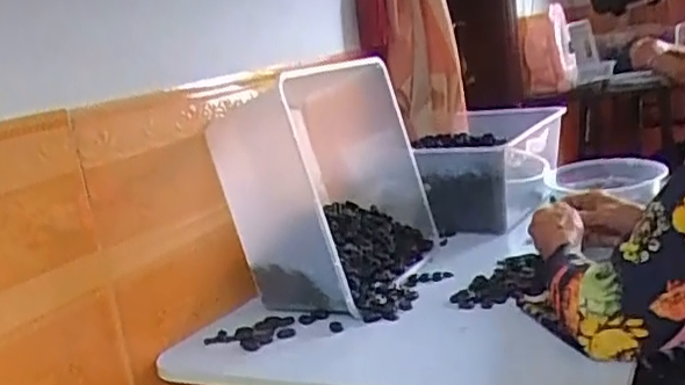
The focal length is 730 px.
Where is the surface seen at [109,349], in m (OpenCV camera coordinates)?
(-0.244, 0.165, 0.771)

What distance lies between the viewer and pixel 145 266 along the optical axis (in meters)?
0.915

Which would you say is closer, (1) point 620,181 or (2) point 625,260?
(2) point 625,260

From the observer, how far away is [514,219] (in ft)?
4.021

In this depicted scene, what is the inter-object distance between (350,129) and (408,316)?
299mm

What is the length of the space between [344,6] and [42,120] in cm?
51.5

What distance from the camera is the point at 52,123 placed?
0.696 meters

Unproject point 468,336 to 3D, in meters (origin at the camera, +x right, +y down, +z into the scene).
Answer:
(0.136, 0.156, 0.791)

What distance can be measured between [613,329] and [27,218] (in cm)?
53.3

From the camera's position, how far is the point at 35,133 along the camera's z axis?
27.11 inches

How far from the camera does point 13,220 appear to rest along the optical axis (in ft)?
2.141

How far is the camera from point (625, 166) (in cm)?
126.7

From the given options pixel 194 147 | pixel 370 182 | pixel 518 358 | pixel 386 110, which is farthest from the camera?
pixel 370 182

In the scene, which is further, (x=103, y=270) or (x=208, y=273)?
(x=208, y=273)

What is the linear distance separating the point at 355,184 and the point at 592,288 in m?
0.509

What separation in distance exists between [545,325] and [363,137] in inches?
15.34

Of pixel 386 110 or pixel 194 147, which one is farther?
pixel 386 110

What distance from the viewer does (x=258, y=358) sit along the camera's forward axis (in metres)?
0.781

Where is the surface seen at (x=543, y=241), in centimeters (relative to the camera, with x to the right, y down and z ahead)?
(25.5, 6.2, 92.8)

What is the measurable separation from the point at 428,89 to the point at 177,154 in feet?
1.787

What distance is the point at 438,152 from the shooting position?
1115 millimetres

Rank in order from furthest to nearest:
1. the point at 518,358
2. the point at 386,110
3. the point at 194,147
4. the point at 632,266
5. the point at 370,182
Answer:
the point at 370,182, the point at 386,110, the point at 194,147, the point at 518,358, the point at 632,266

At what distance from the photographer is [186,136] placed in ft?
2.856
